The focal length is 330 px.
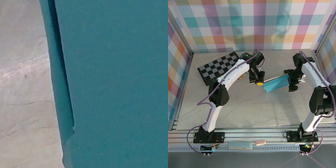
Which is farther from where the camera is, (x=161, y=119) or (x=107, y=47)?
(x=107, y=47)

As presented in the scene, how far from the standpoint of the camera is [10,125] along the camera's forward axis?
0.236m

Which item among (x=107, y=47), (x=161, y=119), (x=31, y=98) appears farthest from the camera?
(x=31, y=98)

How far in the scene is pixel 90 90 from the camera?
0.108 meters

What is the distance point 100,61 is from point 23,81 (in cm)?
11.9

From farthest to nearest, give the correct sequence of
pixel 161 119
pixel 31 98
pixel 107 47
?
1. pixel 31 98
2. pixel 107 47
3. pixel 161 119

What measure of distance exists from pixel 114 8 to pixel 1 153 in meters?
0.162

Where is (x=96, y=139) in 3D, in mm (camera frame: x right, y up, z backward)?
(4, -16, -97)

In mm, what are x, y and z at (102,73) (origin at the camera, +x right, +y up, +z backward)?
(6, 3, -110)

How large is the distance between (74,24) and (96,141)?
5.0 centimetres

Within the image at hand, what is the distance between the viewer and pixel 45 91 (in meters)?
0.235

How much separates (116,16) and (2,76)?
4.46 inches

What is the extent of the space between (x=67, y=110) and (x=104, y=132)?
1.7 centimetres

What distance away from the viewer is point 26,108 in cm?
23.5

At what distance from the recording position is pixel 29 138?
250 mm

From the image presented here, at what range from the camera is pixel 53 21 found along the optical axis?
0.135m

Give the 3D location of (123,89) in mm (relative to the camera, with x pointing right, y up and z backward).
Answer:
(13, -2, -105)

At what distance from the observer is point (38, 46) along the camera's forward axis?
21.5 centimetres

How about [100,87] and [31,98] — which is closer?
[100,87]

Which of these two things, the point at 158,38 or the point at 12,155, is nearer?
the point at 158,38

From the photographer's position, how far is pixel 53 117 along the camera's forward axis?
251 millimetres

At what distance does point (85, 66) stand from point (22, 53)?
0.353ft

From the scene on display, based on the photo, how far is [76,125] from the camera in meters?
0.101
